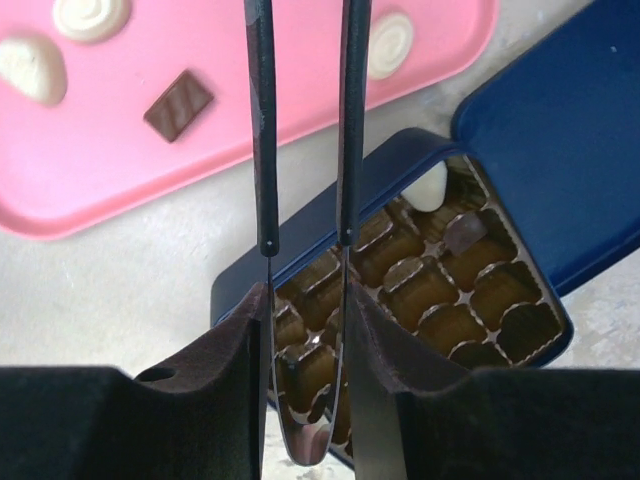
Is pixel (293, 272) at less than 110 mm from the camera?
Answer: no
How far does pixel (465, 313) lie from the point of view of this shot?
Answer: 284 mm
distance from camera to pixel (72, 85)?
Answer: 223 mm
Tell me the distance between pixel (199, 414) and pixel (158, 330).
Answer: 265 mm
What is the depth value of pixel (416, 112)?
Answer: 272 mm
